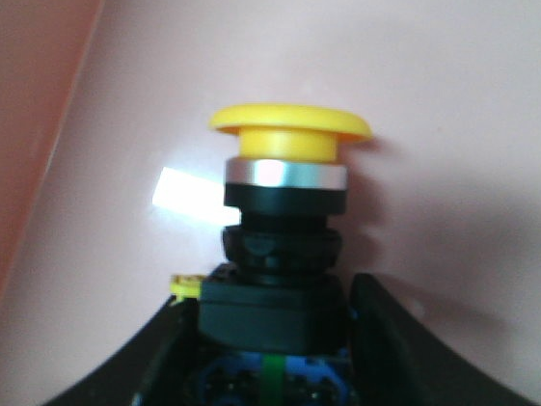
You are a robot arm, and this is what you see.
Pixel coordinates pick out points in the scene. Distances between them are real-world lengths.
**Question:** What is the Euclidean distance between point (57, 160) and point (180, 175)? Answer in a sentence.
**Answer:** The distance is about 3.5 cm.

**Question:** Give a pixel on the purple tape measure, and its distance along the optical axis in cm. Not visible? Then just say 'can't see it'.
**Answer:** can't see it

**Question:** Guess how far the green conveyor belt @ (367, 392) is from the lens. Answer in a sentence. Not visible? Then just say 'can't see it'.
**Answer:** can't see it

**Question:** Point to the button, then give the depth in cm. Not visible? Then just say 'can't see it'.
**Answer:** (285, 140), 10.0 cm

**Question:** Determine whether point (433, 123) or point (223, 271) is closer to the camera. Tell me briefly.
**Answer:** Going with point (223, 271).

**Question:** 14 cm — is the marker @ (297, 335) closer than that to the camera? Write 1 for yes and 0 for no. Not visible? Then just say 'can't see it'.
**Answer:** can't see it

